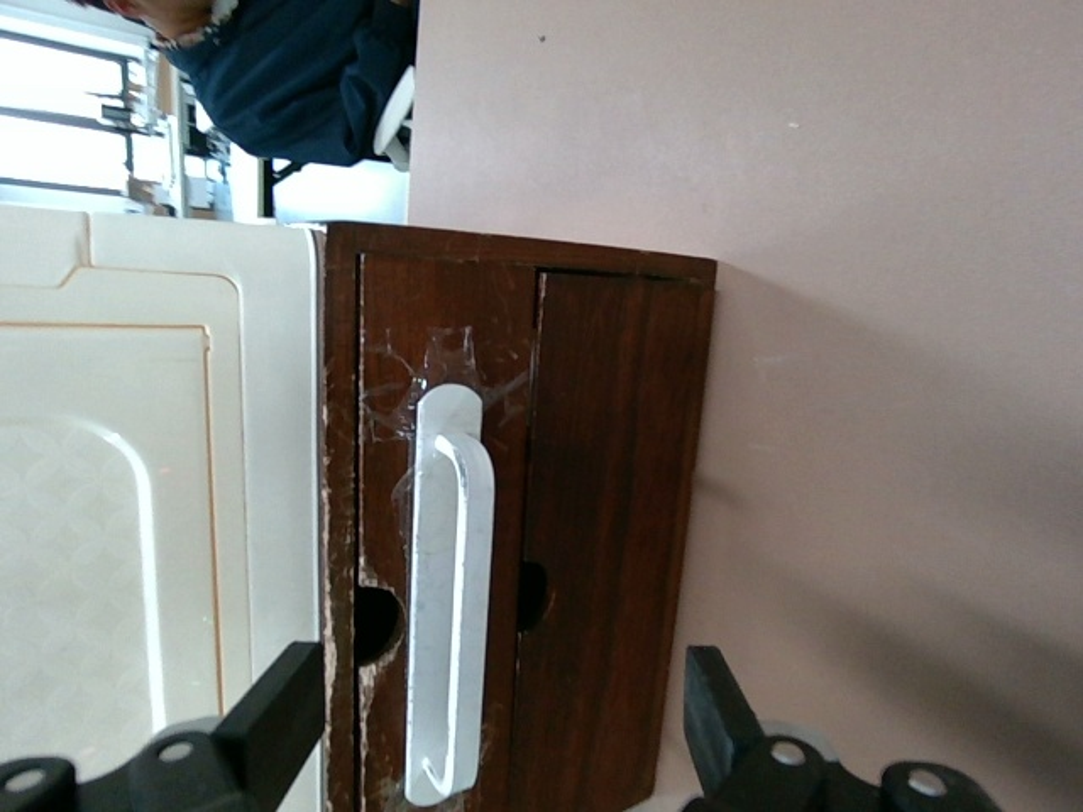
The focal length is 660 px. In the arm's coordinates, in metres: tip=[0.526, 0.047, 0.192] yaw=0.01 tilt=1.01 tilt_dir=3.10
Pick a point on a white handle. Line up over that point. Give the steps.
White handle: pixel (450, 594)
Going straight down, the gripper lands at: (925, 504)
Offset right in the picture ≈ -0.124 m
Offset up in the picture ≈ -0.044 m
Picture right, in the arm's axes = (cos(yaw), sin(yaw)) = (cos(0.01), sin(0.01)) = (1.000, 0.010)
Picture up, in the arm's axes = (-sin(yaw), cos(yaw)) = (-0.010, 1.000)
Move = offset right * picture right + offset up * picture up = -0.124 * (1.000, 0.010) + (-0.044) * (-0.010, 1.000) = (-0.124, -0.045) m
Goal = tip + move = (0.526, 0.047) + (-0.124, -0.045) = (0.402, 0.002) m
Length of the move = sqrt((-0.124)^2 + (-0.045)^2) = 0.132 m
Lined up before moving (within 0.02 m)? 0.132 >= 0.02, so no
